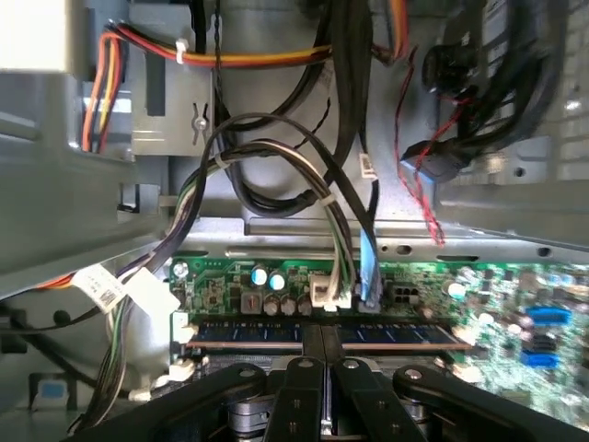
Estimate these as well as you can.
**please estimate depth for the point at (350, 366)
A: 11.5cm
B: 7.4cm
C: 17.8cm
D: 27.7cm**
A

**Distance from the point at (484, 162) to the point at (475, 49)?
A: 12.6cm
B: 8.7cm
C: 18.1cm
D: 6.1cm**
D

**Estimate how far from the lens the point at (149, 360) is.
A: 21.0cm
B: 10.1cm**
A

**the point at (560, 277) vs the point at (478, 129), which is further away
A: the point at (560, 277)
B: the point at (478, 129)**
A

**Estimate depth: the point at (158, 300).
A: 8.5cm
B: 17.0cm**
B

**How much distance separates the camera from the point at (484, 162)?
A: 27.4cm
B: 14.0cm**
B

**Guess how far the point at (475, 49) is from the lens.
A: 10.1cm
B: 16.4cm**
B

